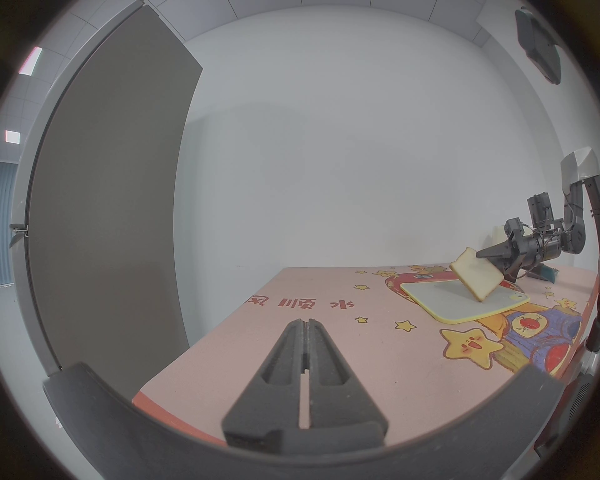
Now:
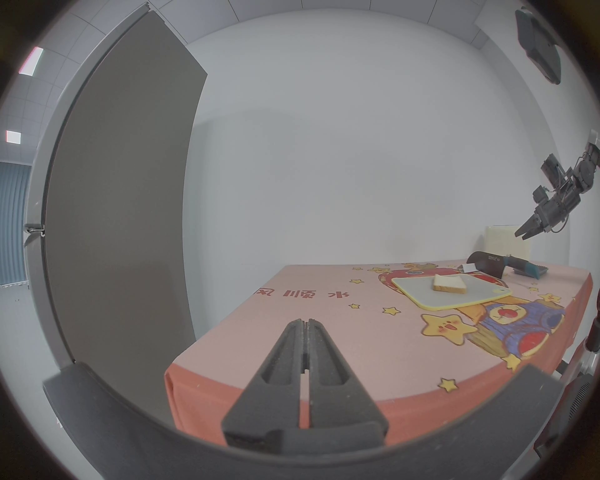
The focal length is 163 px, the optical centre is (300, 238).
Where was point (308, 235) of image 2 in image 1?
[308, 236]
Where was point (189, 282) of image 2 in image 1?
[182, 285]
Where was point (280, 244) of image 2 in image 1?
[277, 245]
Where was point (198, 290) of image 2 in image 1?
[191, 294]
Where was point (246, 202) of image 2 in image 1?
[241, 201]
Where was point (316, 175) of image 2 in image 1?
[316, 171]
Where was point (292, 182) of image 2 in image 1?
[290, 178]
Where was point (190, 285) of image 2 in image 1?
[183, 289]
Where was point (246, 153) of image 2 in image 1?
[242, 148]
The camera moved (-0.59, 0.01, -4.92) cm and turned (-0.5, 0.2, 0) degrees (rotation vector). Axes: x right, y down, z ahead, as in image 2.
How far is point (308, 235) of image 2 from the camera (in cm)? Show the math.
Same point in image 1: (308, 236)
Lens distortion: small
Corrected for the turn = (308, 236) rotated by (0.5, -0.2, 0) degrees = (307, 235)
Parallax in x = 307 - 308 = -1 px, too small to triangulate
Depth by eye: about 59.5 cm
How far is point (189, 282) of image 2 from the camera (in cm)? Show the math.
Same point in image 1: (182, 285)
Lens distortion: too large to triangulate
Depth by eye: about 64.7 cm
